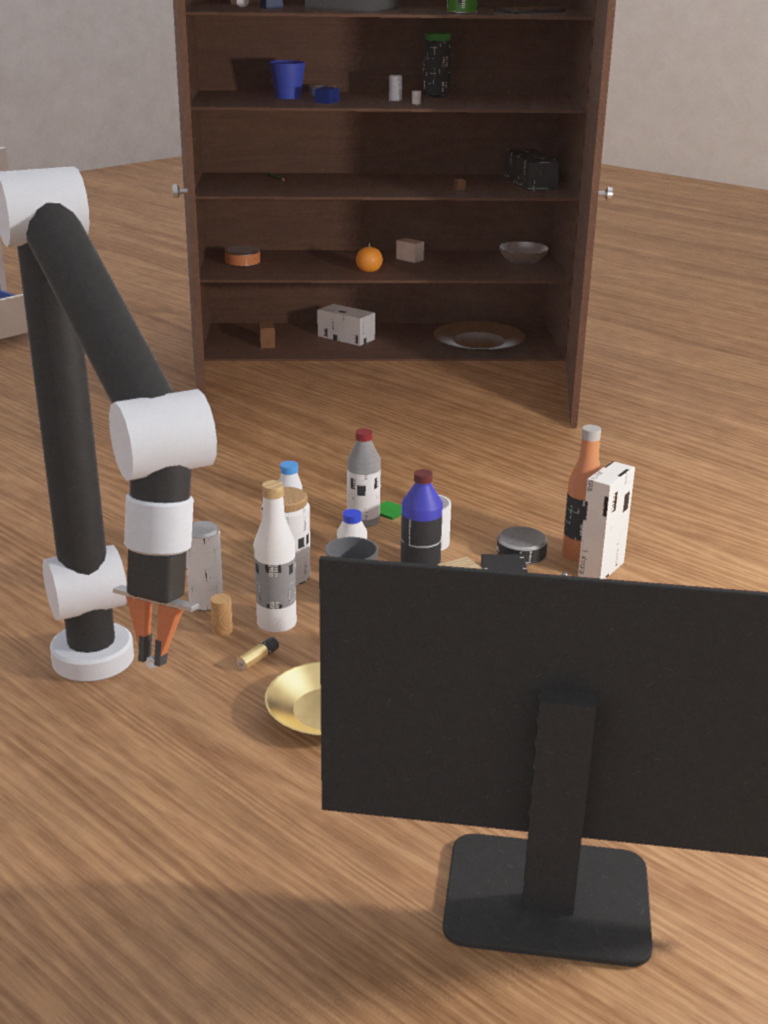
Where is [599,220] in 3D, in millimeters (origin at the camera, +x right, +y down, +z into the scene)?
(783, -1059, 4374)

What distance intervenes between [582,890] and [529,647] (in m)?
0.325

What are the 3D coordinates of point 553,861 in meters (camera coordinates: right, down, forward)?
(0.178, 0.366, 1.262)

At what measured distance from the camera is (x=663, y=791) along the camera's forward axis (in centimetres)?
123.5

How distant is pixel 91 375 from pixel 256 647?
129.8cm

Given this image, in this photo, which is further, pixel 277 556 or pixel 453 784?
pixel 277 556

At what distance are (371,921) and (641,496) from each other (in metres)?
1.188

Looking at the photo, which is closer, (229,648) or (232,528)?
(229,648)

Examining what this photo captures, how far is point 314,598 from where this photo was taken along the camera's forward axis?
190.5 centimetres

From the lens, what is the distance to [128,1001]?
119.2 centimetres

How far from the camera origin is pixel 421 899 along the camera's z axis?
132.2 cm

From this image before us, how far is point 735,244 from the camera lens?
407.4 cm

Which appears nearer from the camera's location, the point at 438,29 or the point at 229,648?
the point at 229,648

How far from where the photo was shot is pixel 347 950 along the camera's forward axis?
125.5 centimetres

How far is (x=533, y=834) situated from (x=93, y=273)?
796 mm

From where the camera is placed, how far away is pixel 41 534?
6.853ft

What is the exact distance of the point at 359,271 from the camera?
292.1cm
